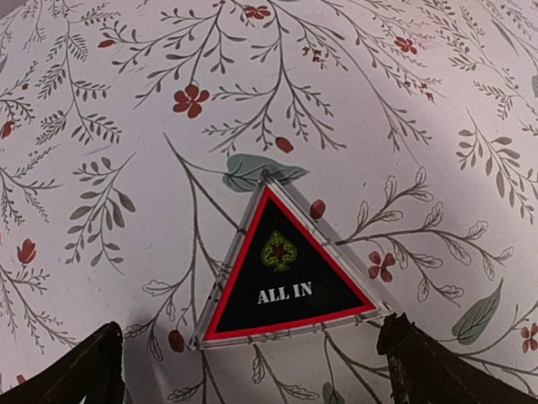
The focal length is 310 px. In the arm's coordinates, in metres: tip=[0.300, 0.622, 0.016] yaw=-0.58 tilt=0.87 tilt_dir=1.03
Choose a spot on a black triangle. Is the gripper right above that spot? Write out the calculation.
Black triangle: at (285, 272)
Where the gripper would land: (254, 341)
Gap right in the image ≈ 0.012 m
Gap up in the image ≈ 0.024 m
Image right, in the arm's axes = (cos(yaw), sin(yaw)) = (cos(-0.58), sin(-0.58)) = (0.836, -0.548)
Image up, in the arm's axes = (-sin(yaw), cos(yaw)) = (0.548, 0.836)
Move = gap right × image right + gap up × image up = 0.012 × (0.836, -0.548) + 0.024 × (0.548, 0.836) = (0.023, 0.013) m
Target = tip + move = (0.300, 0.622) + (0.023, 0.013) = (0.323, 0.635) m
Length of the move = √(0.023² + 0.013²) = 0.026 m
Lined up (within 0.02 m)? 0.026 ≥ 0.02, so no
